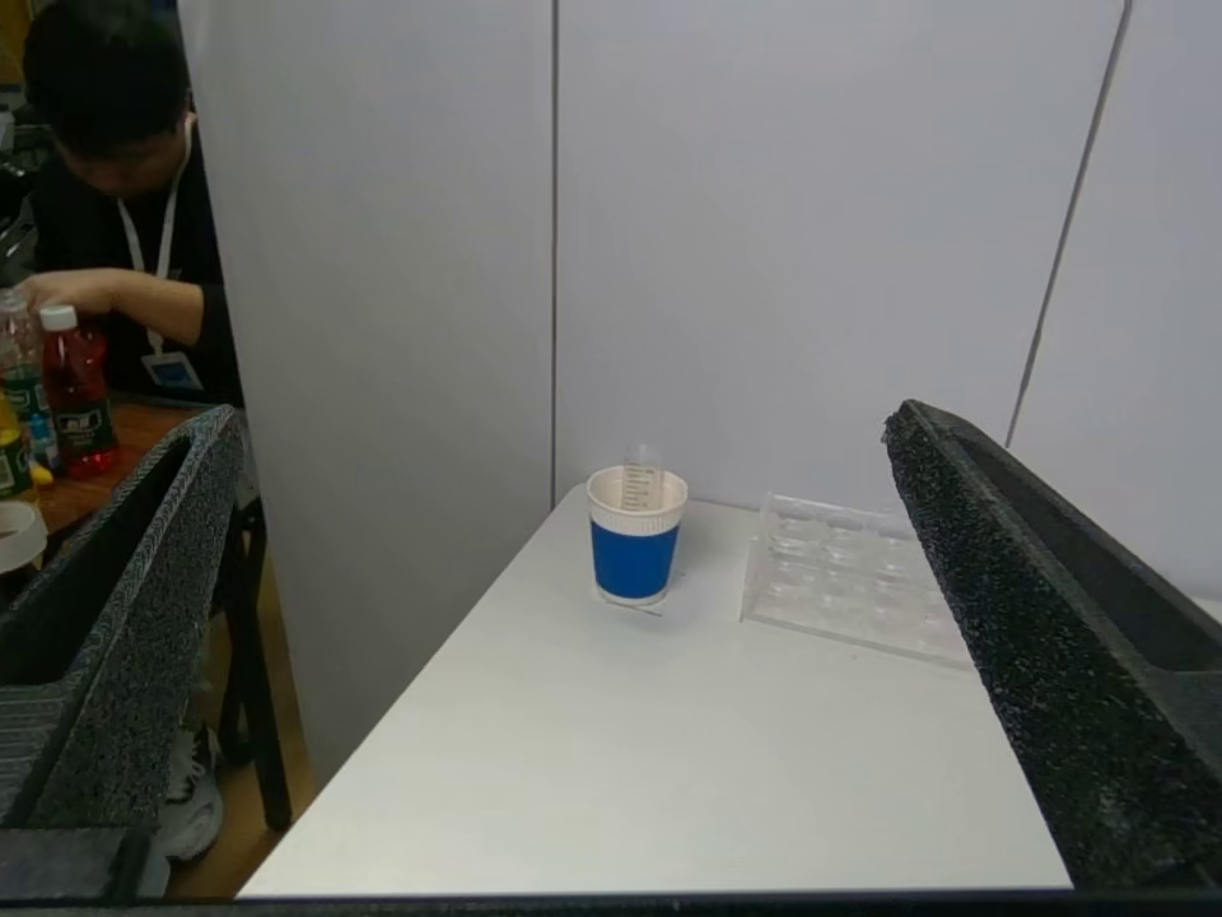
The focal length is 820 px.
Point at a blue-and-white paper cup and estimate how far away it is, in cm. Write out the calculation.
Location: (634, 533)
Endpoints: (591, 536), (676, 536)
Apparent size = 676 - 591 = 85 px
True size ≈ 6.5 cm
Depth = focal length × true size / apparent size = 820 × 6.5 / 85 = 62.7 cm
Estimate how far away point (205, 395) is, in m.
1.214
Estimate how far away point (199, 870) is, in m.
1.390
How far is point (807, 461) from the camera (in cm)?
75.7
